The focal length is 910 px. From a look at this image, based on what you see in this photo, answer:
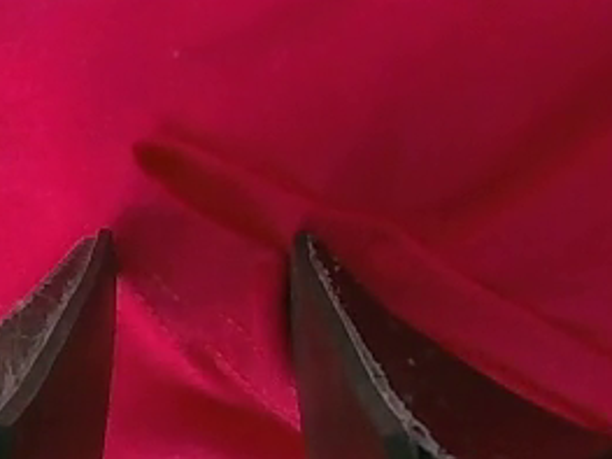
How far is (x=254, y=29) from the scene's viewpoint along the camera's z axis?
0.136 m

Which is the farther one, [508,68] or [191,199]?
[191,199]

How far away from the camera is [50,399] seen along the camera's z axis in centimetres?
8.8

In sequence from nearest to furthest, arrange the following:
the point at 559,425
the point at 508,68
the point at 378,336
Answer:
the point at 559,425
the point at 378,336
the point at 508,68

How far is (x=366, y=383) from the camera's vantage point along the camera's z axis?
0.300 feet

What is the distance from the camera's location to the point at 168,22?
0.140m

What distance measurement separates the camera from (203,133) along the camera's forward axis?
0.474ft

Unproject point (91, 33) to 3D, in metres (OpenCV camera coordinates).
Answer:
(-0.035, -0.032, 0.144)

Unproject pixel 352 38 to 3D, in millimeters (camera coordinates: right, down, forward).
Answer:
(7, -28, 132)

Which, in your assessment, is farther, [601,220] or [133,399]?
[133,399]

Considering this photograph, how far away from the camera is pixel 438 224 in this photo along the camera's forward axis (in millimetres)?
137

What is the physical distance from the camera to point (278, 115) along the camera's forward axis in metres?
0.140

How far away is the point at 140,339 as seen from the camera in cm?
15.9

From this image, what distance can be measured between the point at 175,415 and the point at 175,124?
52 millimetres

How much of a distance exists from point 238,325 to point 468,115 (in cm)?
5.2

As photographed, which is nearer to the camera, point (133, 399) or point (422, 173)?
point (422, 173)

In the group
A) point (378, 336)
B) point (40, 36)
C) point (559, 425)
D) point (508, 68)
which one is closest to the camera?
point (559, 425)

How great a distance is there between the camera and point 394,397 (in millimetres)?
88

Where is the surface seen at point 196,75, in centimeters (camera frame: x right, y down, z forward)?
(-1.7, -2.4, 14.1)

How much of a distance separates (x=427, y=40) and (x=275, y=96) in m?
0.025

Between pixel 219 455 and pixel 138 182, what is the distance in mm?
49
